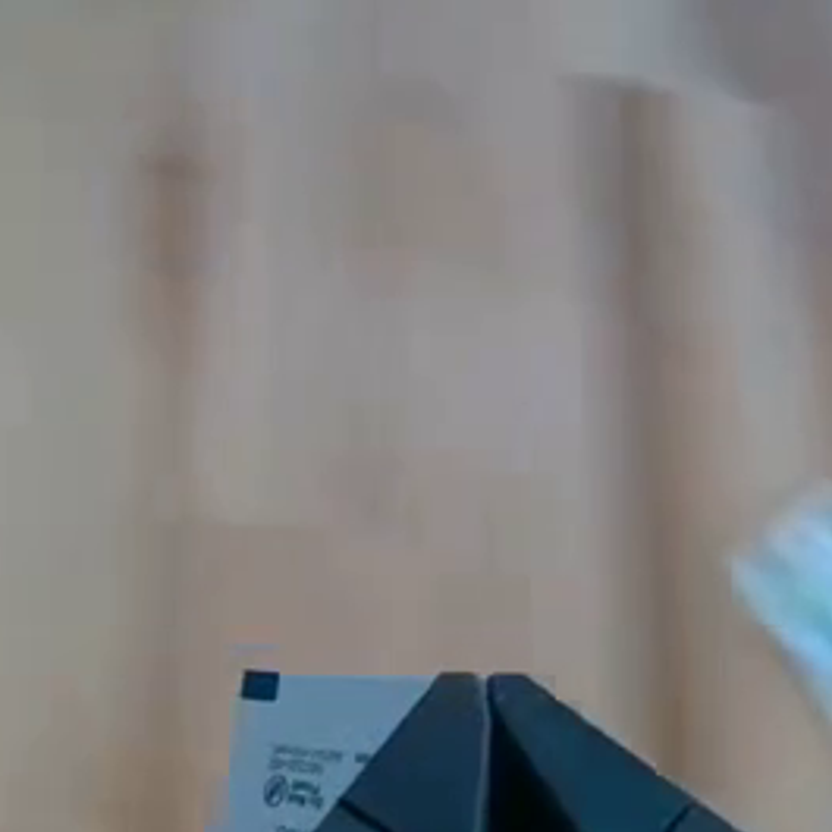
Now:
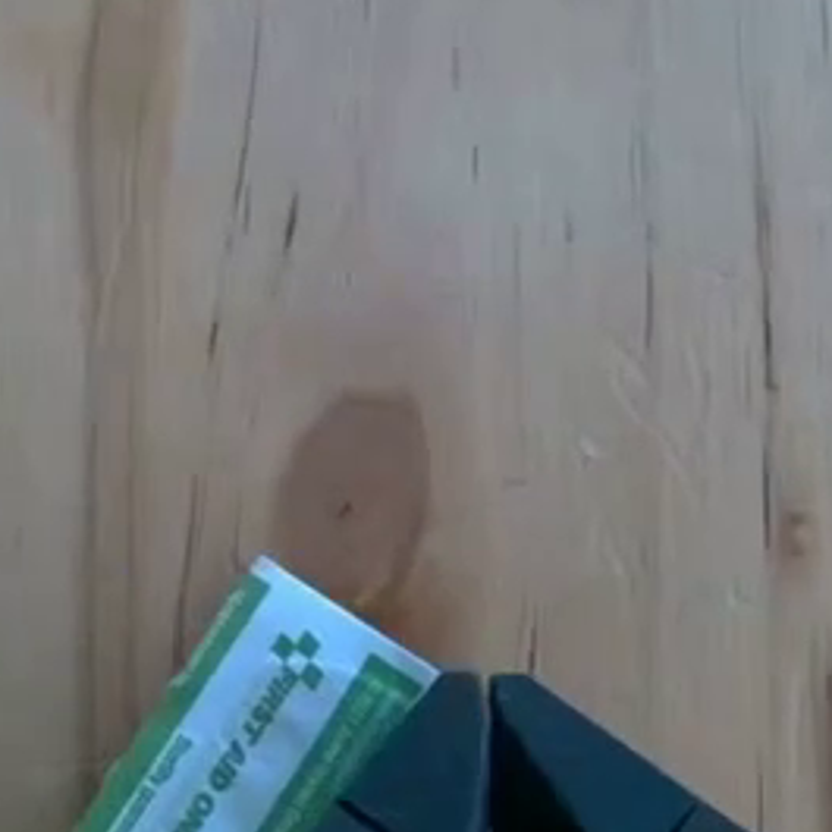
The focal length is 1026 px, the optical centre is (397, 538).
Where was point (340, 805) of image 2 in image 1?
on the gripper
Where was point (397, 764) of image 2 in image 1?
on the gripper
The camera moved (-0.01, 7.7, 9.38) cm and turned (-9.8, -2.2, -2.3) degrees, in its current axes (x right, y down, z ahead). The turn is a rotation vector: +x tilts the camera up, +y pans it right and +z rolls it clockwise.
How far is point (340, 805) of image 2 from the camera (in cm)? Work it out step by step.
In image 1: it moves with the camera, so can't triangulate
Depth by eye: about 7.4 cm
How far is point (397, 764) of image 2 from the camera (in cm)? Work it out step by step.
In image 1: it moves with the camera, so can't triangulate
Depth by eye: about 8.2 cm
